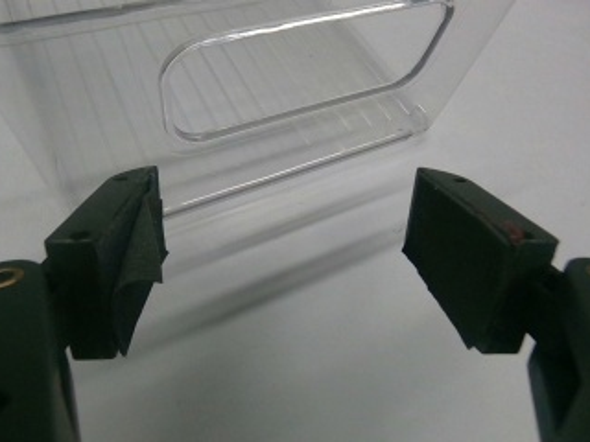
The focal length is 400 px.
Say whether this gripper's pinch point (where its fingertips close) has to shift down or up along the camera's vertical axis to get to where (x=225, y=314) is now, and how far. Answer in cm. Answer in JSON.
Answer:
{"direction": "down", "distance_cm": 3.5}

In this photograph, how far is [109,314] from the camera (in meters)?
0.074

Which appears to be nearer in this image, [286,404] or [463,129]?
[286,404]

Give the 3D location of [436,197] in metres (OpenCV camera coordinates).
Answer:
(0.033, -0.005, 0.096)

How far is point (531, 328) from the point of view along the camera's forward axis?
0.078 metres

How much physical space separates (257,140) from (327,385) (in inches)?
3.83

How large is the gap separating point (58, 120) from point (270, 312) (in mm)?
83

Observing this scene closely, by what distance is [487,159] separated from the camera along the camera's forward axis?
185 millimetres

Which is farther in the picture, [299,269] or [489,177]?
[489,177]

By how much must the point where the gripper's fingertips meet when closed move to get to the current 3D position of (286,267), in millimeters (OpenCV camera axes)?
(0, 21, 34)

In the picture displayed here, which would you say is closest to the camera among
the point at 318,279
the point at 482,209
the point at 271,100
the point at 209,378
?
the point at 482,209

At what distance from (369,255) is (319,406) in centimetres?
5.6

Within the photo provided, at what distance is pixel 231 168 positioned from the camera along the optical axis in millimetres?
157

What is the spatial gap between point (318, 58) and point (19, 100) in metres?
0.148

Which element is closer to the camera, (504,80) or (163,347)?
(163,347)

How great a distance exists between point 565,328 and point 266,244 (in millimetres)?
95

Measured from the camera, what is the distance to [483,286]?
0.082 meters

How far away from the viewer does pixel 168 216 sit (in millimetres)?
142

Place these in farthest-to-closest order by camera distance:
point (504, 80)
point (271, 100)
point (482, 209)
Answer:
point (504, 80)
point (271, 100)
point (482, 209)

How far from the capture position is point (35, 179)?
0.456 ft

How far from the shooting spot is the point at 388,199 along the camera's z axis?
164mm

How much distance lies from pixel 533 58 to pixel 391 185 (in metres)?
0.136

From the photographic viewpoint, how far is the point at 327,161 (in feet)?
0.549

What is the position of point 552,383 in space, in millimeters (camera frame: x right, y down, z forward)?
(42, 27, 68)

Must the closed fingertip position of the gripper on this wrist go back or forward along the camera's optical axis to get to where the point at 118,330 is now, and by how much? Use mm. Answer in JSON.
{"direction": "back", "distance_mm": 31}

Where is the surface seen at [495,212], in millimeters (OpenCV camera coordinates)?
(41, -2, 84)

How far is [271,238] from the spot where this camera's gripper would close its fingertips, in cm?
4.0
